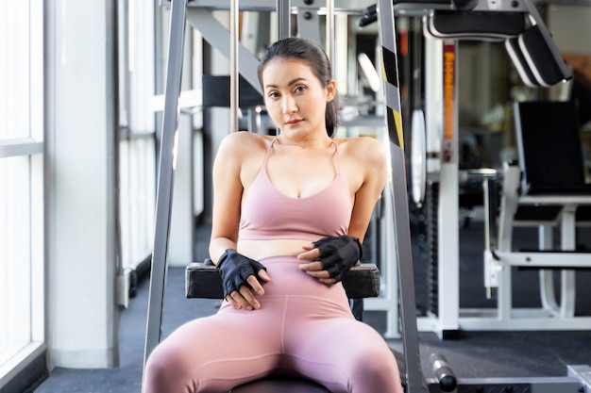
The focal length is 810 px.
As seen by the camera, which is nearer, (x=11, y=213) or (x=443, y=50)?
(x=11, y=213)

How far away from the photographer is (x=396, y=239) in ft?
5.60

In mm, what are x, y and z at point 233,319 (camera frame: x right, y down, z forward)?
(-118, 236, 1556)

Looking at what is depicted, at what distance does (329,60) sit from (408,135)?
8285mm

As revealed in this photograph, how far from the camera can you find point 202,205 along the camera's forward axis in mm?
8281

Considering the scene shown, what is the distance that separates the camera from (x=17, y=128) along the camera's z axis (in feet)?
9.91

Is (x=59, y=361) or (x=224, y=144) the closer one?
(x=224, y=144)

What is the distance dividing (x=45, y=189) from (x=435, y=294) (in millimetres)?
1953

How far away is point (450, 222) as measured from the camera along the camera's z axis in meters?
3.89

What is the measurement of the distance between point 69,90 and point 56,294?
2.62 feet

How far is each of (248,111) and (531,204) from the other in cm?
153

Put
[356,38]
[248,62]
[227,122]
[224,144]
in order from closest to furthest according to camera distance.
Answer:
[224,144]
[248,62]
[227,122]
[356,38]

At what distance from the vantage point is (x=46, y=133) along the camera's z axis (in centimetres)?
315

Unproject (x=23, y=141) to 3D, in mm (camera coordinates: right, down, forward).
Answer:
(-982, -197, 2938)

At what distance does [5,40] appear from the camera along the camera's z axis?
115 inches

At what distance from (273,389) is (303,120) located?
1.95 ft

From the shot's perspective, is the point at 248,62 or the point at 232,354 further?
the point at 248,62

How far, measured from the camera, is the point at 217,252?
5.67 ft

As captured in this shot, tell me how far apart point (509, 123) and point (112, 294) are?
1048 centimetres

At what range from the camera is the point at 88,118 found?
10.4ft

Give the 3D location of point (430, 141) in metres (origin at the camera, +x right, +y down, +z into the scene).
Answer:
(0.66, -0.27, 3.96)

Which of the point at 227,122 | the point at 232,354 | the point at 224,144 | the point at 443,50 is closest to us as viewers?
the point at 232,354

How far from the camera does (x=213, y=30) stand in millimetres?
3066
